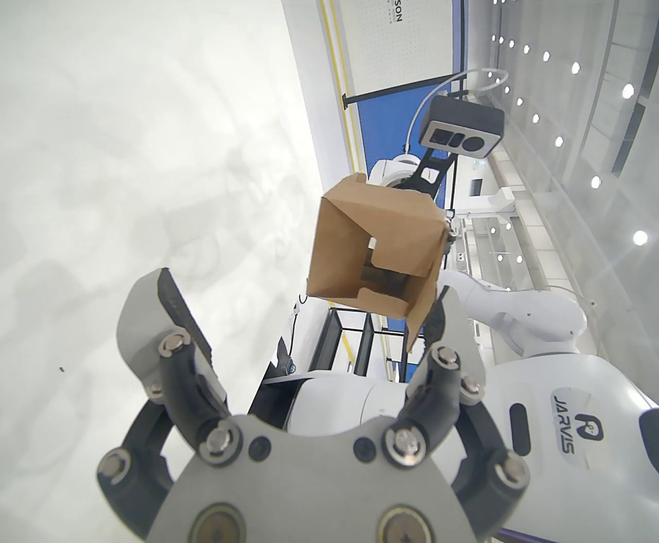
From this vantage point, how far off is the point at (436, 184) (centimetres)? Approximately 29.6 cm.
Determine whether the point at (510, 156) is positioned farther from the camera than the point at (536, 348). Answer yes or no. yes
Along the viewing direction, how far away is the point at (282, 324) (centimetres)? Roughly 51.5 cm from the viewpoint.
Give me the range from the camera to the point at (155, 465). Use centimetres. Estimated at 6.5 cm.
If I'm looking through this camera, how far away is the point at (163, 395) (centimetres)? Maybe 6.2 cm.
